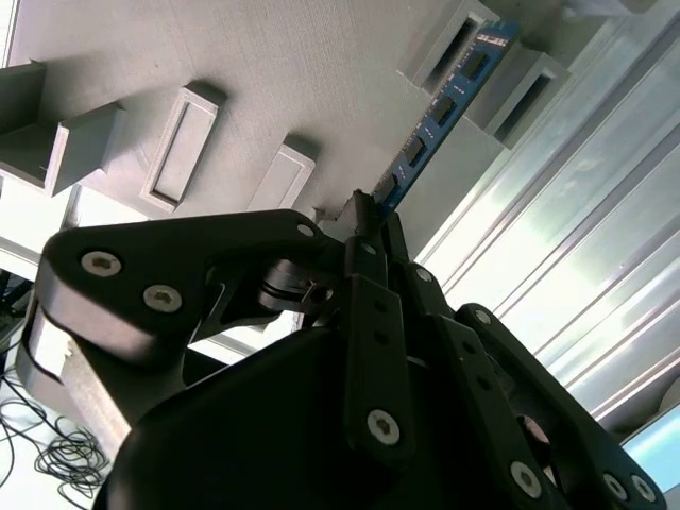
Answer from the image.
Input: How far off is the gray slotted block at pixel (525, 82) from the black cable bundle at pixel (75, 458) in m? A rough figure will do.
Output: 1.88
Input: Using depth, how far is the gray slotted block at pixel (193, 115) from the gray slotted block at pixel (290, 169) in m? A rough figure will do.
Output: 0.05
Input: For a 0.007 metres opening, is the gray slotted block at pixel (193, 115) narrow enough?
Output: nope
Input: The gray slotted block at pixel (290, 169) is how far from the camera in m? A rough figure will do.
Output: 0.19
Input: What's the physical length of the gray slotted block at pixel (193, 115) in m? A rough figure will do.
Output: 0.06
